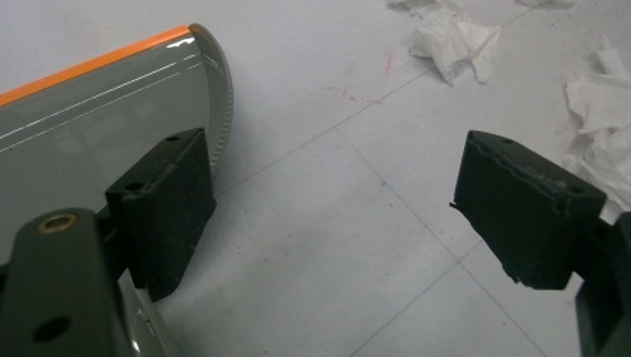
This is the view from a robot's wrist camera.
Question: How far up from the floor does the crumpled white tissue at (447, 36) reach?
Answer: approx. 0.7 in

